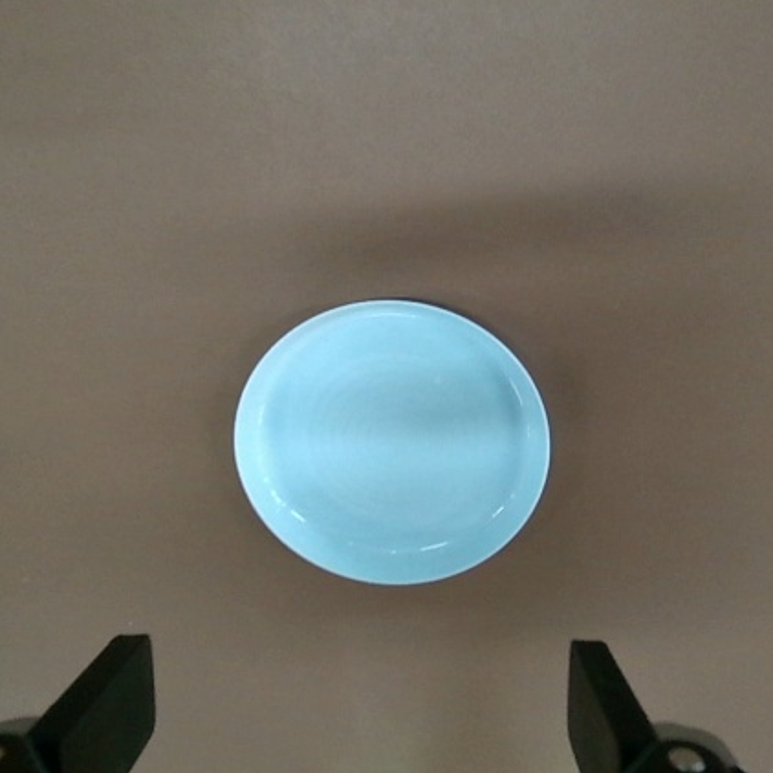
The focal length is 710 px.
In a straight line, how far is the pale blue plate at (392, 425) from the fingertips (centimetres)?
about 27 cm
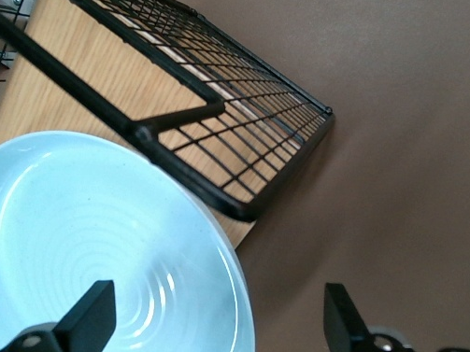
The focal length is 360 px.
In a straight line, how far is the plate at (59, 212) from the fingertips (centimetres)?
about 10 cm
